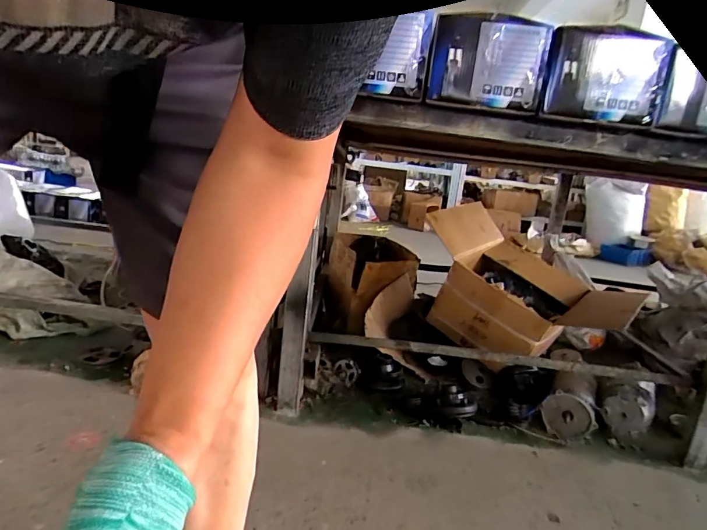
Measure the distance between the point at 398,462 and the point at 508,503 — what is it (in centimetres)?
25.0

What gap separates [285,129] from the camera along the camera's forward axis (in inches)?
12.67

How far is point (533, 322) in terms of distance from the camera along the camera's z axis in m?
1.228

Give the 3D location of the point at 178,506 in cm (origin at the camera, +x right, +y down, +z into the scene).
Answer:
(-10.9, 15.1, 28.0)

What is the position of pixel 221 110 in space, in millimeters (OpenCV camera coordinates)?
(-155, -181, 527)

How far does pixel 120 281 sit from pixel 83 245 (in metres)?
0.820

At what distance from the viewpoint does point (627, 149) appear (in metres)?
0.964

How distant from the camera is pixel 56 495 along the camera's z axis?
2.672 ft

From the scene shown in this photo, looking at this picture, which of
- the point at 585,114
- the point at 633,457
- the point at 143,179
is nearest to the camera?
the point at 143,179

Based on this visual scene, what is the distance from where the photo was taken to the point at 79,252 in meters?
2.293

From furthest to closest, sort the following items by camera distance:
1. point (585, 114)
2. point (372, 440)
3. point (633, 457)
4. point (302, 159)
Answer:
point (633, 457) > point (372, 440) > point (585, 114) > point (302, 159)

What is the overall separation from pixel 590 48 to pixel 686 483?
1.079 metres

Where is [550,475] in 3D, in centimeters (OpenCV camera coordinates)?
(47.9, 51.3, 109.6)

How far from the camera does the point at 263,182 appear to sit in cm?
34.0

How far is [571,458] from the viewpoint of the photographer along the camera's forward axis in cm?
120.2

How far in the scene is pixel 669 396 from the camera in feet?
4.966

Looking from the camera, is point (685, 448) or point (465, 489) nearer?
point (465, 489)

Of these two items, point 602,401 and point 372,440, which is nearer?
point 372,440

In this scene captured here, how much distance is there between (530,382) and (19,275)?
1.630 metres

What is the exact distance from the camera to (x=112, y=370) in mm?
1242

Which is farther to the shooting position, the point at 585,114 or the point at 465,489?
the point at 465,489

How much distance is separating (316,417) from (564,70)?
3.217 feet

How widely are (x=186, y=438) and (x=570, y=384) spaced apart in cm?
119.3
